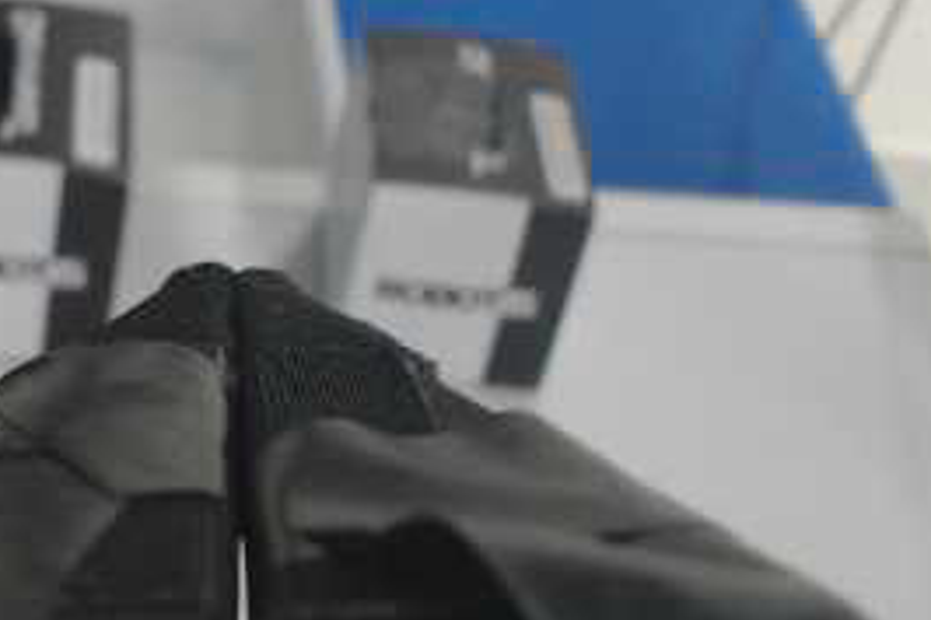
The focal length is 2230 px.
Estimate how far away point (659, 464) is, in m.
0.484
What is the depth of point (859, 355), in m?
0.523
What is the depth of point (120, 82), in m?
0.466
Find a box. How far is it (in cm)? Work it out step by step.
Position in the image: (460, 211)
Endpoints: (370, 207), (591, 214)
Apparent span = sqrt((591 - 370)^2 + (214 - 207)^2) = 221 px
Actual span ≈ 4.6 cm
Depth = focal length * actual span / apparent span = 2230 * 4.6 / 221 = 46.4 cm
